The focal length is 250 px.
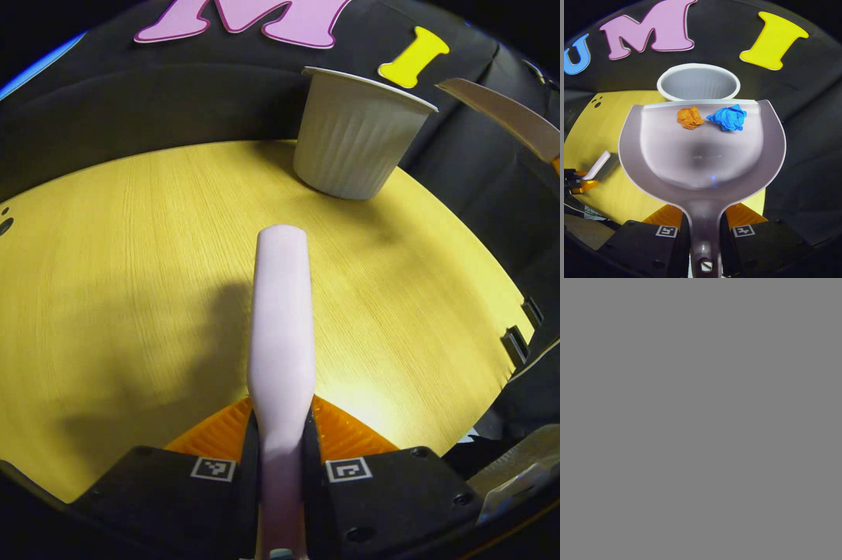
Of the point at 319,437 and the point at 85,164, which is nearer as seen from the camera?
the point at 319,437

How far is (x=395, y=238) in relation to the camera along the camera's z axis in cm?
40.7

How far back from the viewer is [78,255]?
252mm

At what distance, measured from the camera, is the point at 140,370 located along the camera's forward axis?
205 millimetres

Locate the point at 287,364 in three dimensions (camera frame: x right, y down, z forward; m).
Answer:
(0.003, 0.044, 0.109)

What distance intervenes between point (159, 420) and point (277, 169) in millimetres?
496

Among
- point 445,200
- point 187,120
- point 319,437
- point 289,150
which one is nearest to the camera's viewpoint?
point 319,437

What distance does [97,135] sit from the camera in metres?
0.29

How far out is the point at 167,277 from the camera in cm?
26.9

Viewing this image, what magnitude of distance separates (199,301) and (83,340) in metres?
0.15

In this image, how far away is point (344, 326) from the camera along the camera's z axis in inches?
11.20

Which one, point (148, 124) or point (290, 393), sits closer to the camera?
point (290, 393)

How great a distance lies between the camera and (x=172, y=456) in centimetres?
6.2

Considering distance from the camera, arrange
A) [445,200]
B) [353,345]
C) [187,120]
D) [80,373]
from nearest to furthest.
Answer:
[80,373] < [353,345] < [187,120] < [445,200]

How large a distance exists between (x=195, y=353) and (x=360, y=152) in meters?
0.40

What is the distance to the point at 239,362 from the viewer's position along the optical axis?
234 millimetres

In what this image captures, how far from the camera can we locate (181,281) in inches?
10.67

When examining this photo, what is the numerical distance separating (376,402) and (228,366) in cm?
17.2

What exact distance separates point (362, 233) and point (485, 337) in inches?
12.57

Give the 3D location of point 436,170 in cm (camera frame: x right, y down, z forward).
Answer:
(72.4, -58.4, 88.3)

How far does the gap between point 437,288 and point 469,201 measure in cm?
92.1

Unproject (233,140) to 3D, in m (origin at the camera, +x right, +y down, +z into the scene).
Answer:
(-0.109, -0.370, 0.492)

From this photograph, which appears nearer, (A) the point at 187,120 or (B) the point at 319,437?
(B) the point at 319,437
